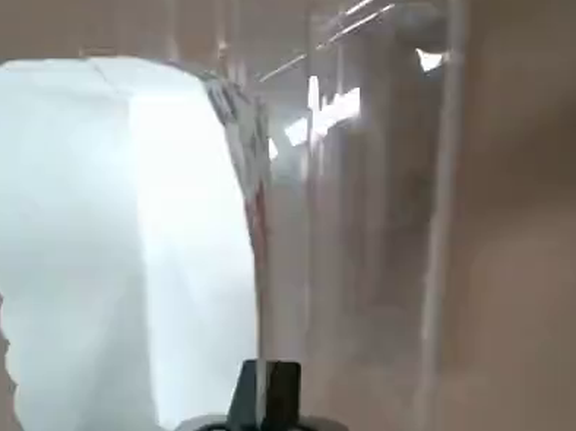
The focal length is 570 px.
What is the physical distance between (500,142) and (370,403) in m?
0.20

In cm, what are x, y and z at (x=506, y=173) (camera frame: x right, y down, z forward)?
(12.5, -2.4, 32.1)

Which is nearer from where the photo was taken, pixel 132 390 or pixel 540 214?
pixel 132 390

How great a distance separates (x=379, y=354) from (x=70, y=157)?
26.9 centimetres

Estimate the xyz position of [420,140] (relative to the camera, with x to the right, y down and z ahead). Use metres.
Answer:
(0.078, -0.044, 0.331)

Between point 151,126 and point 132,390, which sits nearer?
point 151,126

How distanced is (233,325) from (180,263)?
24 millimetres

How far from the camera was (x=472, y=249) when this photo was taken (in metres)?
0.34

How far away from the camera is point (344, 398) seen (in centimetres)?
39.6

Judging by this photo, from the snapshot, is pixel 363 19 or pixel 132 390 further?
pixel 363 19

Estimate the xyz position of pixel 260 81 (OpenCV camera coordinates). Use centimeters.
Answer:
(-1.7, -8.3, 35.1)

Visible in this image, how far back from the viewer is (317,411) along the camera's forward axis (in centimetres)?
40.6

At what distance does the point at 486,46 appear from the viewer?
0.31m

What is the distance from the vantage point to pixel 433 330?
364 mm

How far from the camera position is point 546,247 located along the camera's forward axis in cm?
32.5

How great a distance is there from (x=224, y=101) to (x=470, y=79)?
0.676ft

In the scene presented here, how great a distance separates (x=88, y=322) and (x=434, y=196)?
0.734 ft

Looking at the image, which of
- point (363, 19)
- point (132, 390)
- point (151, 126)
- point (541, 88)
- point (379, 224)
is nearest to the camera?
point (151, 126)

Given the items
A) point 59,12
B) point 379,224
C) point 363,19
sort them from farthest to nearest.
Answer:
point 59,12
point 379,224
point 363,19

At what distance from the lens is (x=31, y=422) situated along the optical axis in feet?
0.60

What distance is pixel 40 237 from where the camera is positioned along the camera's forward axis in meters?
0.17

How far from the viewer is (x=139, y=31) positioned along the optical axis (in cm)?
37.8

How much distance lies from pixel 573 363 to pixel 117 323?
0.925 ft
